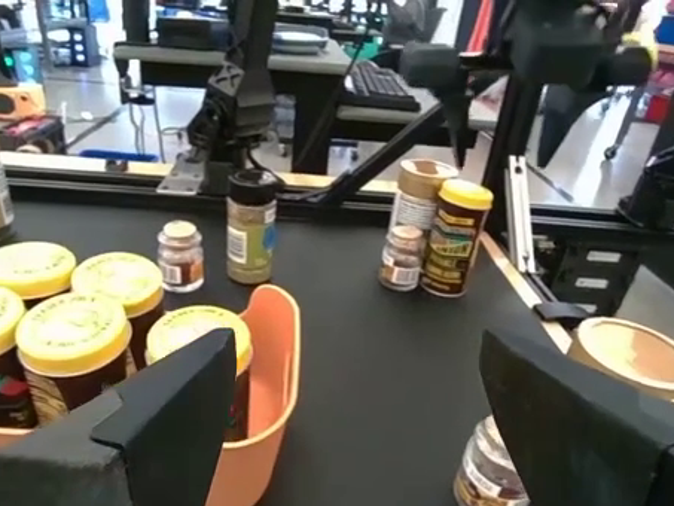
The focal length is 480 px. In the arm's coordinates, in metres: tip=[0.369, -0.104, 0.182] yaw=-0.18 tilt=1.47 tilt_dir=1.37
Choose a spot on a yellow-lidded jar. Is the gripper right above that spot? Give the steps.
Yellow-lidded jar: pixel (75, 332)
Spot straight below the gripper: below the picture
Gap right in the picture ≈ -0.113 m
Gap up in the picture ≈ 0.098 m
Picture right, in the arm's axes = (cos(yaw), sin(yaw)) = (cos(-0.18), sin(-0.18)) = (0.984, -0.179)
Picture up, in the arm's axes = (-sin(yaw), cos(yaw)) = (0.179, 0.984)
Move = gap right · picture right + gap up · picture up = -0.113 · (0.984, -0.179) + 0.098 · (0.179, 0.984) = (-0.094, 0.117) m
Goal = tip + move = (0.369, -0.104) + (-0.094, 0.117) = (0.275, 0.013) m
Length of the move = √((-0.094)² + 0.117²) = 0.150 m
Lined up (within 0.02 m)? 0.150 ≥ 0.02, so no
